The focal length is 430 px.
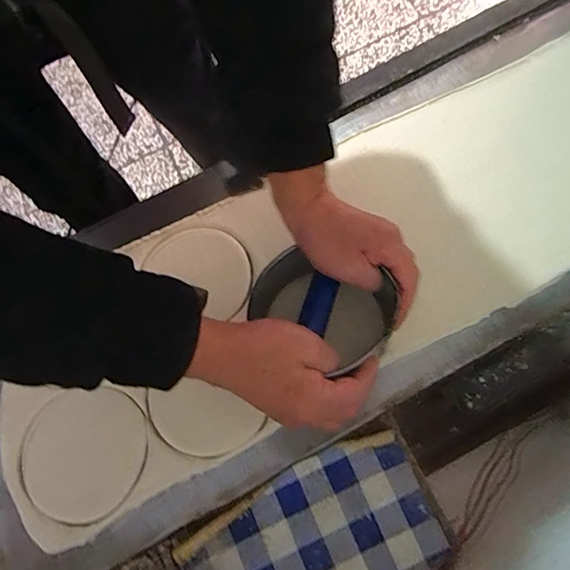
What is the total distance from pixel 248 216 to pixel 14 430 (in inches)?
12.32

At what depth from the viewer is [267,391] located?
331mm

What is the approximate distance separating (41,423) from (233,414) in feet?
0.611

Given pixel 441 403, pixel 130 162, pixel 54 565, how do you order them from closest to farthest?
pixel 54 565
pixel 441 403
pixel 130 162

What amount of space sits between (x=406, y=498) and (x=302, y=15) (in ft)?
1.429

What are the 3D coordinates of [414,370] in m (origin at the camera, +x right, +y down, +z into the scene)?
(0.128, 0.083, 0.418)

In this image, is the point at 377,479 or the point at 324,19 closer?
the point at 324,19

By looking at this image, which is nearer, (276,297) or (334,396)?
(334,396)

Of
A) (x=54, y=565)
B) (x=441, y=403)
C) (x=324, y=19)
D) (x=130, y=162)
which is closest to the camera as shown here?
(x=324, y=19)

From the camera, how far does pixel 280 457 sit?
1.350 ft

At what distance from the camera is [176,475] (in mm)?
415

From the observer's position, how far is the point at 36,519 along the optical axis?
1.364ft

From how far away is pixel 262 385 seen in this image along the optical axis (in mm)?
331

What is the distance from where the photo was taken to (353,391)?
340mm

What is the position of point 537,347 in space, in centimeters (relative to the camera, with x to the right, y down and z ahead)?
(25.2, 6.2, 41.5)

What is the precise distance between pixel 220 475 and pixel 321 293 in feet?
0.633

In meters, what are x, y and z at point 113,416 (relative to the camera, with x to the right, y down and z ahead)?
(-0.163, 0.126, 0.436)

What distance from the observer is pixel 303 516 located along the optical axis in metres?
0.433

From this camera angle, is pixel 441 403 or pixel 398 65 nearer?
pixel 398 65

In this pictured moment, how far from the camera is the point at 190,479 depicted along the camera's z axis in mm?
413

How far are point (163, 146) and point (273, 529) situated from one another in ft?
3.607

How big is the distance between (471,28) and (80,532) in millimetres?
704

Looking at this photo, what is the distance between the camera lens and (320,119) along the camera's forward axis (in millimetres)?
341
